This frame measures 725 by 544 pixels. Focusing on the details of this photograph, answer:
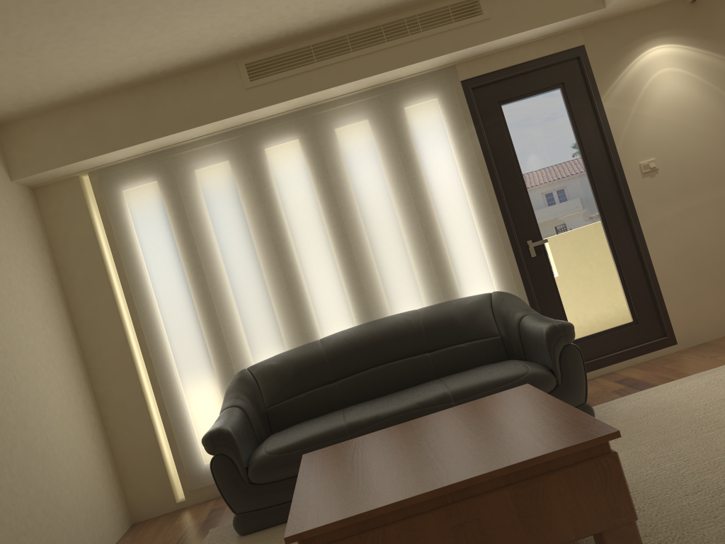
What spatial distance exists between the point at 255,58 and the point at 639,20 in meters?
2.97

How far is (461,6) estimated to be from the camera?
4.60 m

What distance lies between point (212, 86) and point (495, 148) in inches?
84.7

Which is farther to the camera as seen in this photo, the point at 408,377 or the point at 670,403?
the point at 408,377

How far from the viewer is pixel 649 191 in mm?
4841

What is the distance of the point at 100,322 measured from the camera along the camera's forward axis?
15.3ft

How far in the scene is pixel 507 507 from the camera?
2133 mm

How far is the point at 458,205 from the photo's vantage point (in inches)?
188

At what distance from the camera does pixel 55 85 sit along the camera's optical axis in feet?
13.2

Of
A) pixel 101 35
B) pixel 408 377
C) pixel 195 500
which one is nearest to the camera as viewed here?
pixel 101 35

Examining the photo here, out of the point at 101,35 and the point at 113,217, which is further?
the point at 113,217

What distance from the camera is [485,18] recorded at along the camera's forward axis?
451 centimetres

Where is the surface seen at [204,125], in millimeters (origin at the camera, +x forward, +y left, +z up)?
(4445, 1120, 1035)

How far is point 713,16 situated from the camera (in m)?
4.89

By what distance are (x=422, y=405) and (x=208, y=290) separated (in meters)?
1.92

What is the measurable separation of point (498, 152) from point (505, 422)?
107 inches

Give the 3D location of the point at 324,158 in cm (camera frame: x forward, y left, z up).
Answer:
(474, 29, 86)

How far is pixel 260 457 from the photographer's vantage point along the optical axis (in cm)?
367

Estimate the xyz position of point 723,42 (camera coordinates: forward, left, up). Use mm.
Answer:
(4892, -2816, 1790)

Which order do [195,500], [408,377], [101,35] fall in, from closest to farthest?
[101,35]
[408,377]
[195,500]

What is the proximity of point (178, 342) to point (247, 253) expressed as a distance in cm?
83

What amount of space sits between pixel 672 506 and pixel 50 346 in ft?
12.4

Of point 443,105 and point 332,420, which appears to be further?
point 443,105
